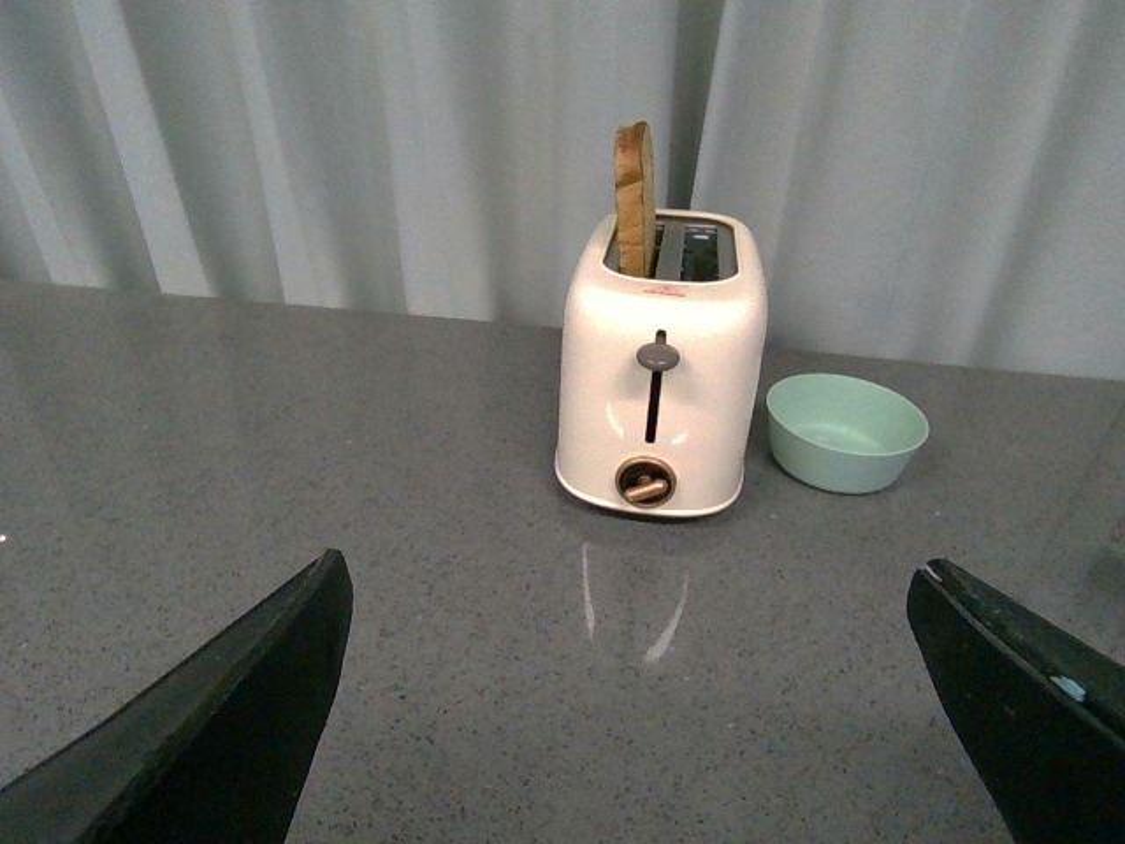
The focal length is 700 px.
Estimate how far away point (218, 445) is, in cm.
56.5
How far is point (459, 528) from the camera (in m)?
0.48
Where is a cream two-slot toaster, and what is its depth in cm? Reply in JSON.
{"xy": [661, 350], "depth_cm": 39.0}
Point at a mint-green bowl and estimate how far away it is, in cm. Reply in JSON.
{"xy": [846, 435], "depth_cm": 58.3}
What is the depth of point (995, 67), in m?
0.57
